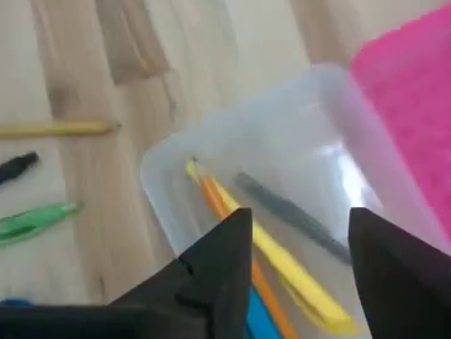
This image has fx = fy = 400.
The orange pencil at (272, 303) — how much sideways and how much up or down to line up?
1. 0.6 cm to the left, 10.2 cm down
2. 0.6 cm to the left, 10.2 cm up
1
With 17 cm more along my pointing direction, would I still be short of the orange pencil at (272, 303)?
1. No
2. Yes
1
